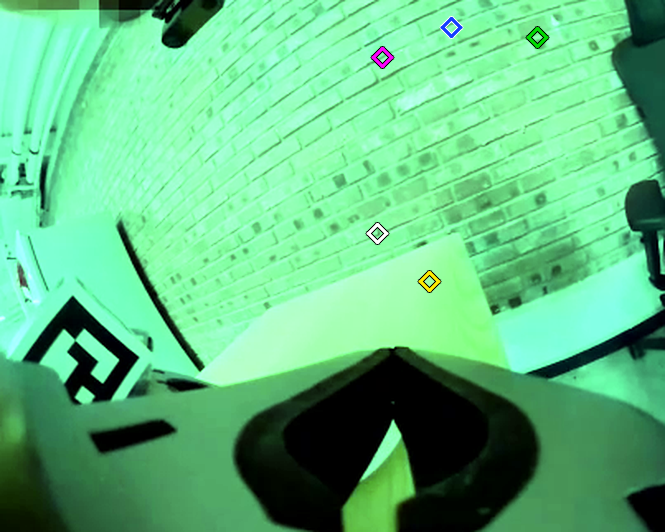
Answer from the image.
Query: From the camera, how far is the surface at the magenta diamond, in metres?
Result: 0.54m
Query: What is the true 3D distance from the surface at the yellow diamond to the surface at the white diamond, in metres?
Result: 0.41m
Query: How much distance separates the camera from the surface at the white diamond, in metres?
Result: 0.77m
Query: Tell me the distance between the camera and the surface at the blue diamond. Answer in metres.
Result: 0.43m
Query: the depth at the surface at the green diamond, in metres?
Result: 0.35m
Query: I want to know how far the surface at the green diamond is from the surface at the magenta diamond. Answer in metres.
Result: 0.45m
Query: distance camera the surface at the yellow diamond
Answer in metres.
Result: 0.37m
